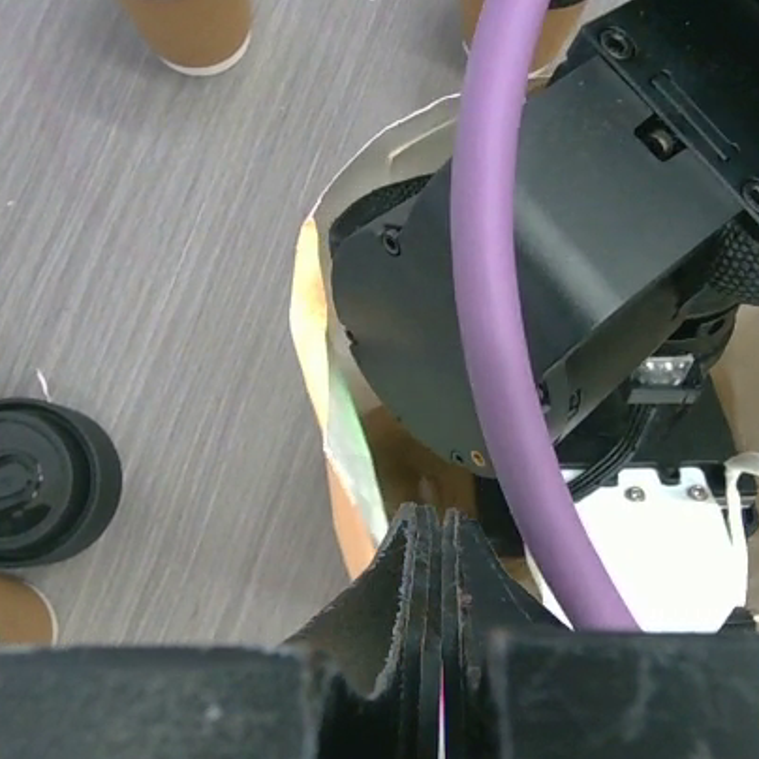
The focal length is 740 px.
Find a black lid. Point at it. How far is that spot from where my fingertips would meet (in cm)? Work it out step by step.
Where the fingertips would meet: pixel (437, 522), depth: about 14.9 cm
Black lid: pixel (25, 476), depth: about 37.1 cm
Ahead = object depth - fingertip depth = 37.1 - 14.9 = 22.2 cm
Right of the fingertips: about -21.4 cm
Down from the fingertips: about 0.4 cm
Straight-line distance = sqrt(ahead^2 + right^2 + down^2) = sqrt(22.2^2 + (-21.4)^2 + 0.4^2) = 30.8 cm
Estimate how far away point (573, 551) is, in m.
0.092
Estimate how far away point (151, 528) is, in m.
0.411
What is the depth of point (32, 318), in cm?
41.9
